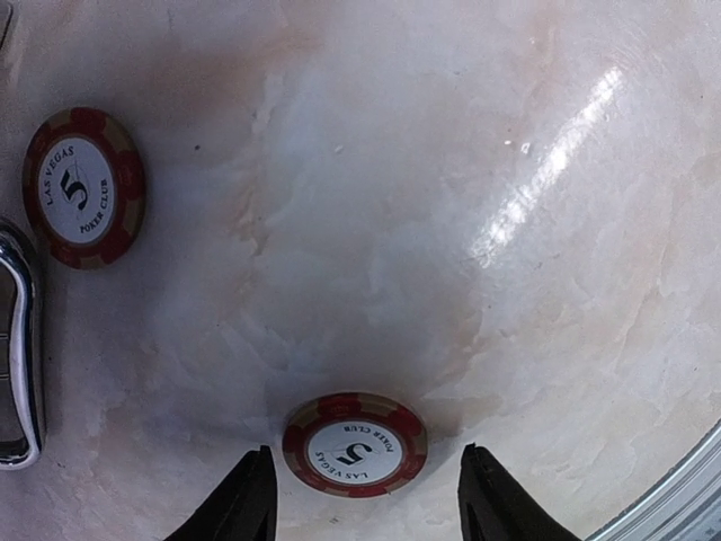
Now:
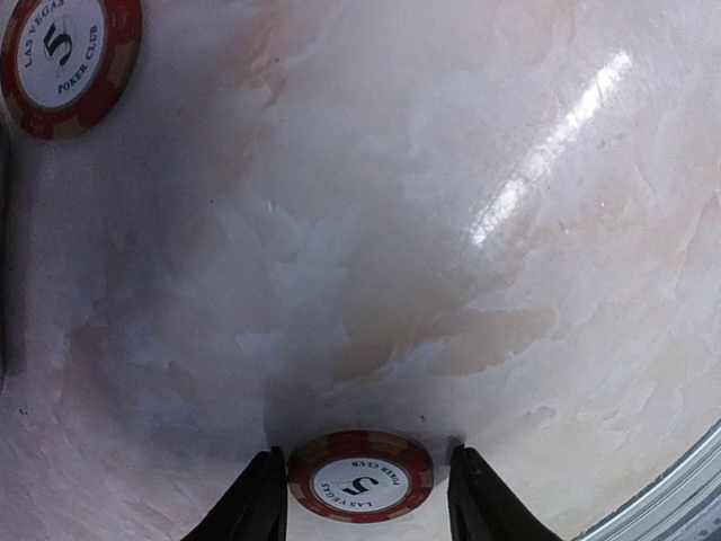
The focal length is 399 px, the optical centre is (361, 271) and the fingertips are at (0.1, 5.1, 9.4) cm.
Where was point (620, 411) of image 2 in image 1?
[572, 465]
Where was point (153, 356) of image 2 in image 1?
[177, 430]
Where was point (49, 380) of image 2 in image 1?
[86, 443]
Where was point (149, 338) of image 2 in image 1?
[173, 418]
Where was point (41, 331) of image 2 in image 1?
[78, 407]
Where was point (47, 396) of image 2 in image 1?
[84, 455]
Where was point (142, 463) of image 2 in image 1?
[170, 508]
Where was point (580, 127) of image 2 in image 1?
[518, 253]
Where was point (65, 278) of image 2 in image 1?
[101, 370]
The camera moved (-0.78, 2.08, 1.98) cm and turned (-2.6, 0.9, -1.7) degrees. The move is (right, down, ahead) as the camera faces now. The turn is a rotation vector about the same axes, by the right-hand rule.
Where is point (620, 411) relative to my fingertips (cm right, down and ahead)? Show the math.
Same point in image 1: (572, 465)
Lens distortion: too large to triangulate
Depth ≈ 9.3 cm
Right of the camera ≈ 7.4 cm
Down from the camera ≈ 4.0 cm
From the fingertips = (right, down, depth) − fingertips = (7.4, 4.0, 9.3) − (0.1, 5.1, 9.4) = (7.3, -1.1, -0.1) cm
Between the fingers? no
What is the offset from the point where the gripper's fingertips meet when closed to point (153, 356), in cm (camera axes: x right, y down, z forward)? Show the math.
Same point in image 1: (177, 430)
Lens distortion: too large to triangulate
Depth ≈ 8.5 cm
Right of the camera ≈ -5.0 cm
Down from the camera ≈ 2.0 cm
From the fingertips = (right, down, depth) − fingertips = (-5.0, 2.0, 8.5) − (0.1, 5.1, 9.4) = (-5.1, -3.1, -0.9) cm
Between the fingers? no
